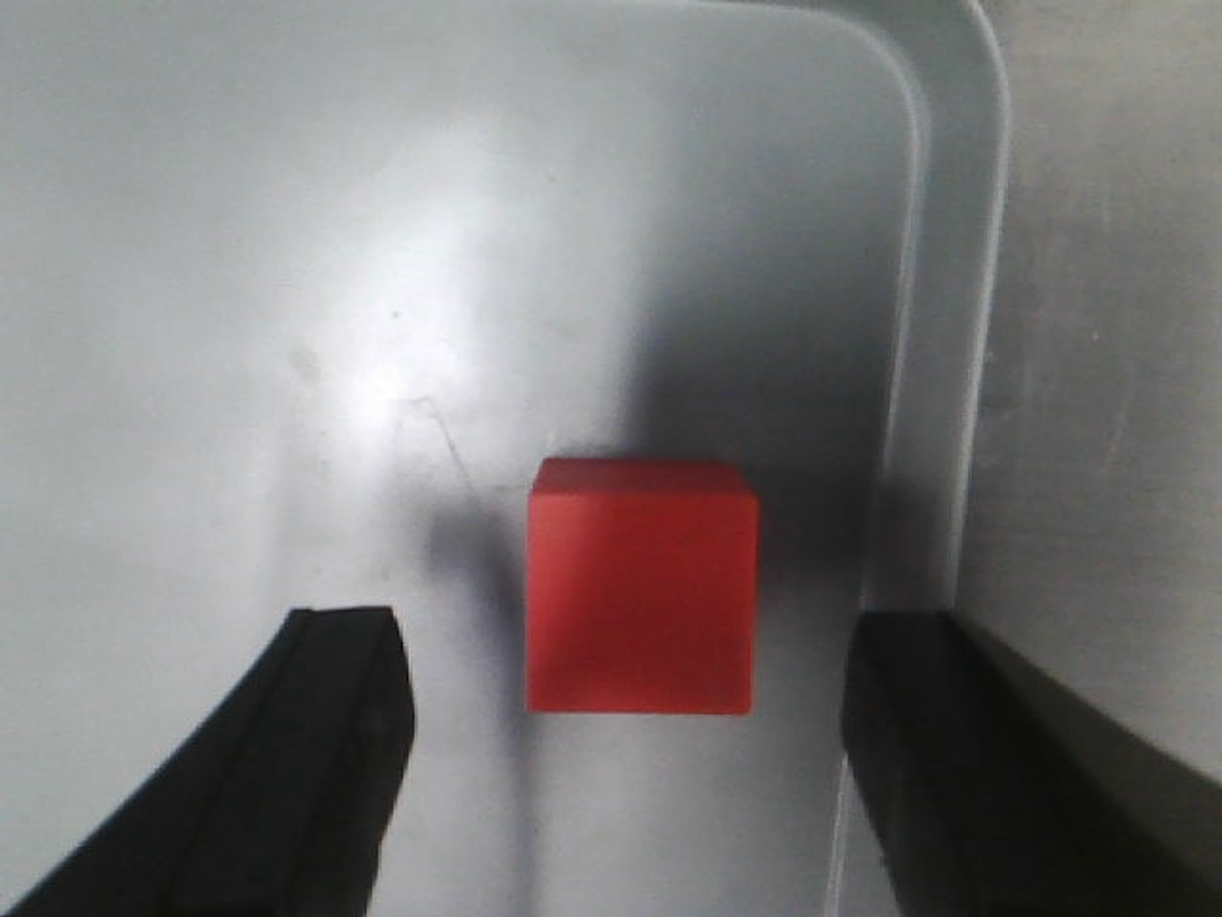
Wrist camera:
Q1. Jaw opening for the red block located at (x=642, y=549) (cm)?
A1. ~3 cm

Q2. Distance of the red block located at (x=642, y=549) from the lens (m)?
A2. ~0.14 m

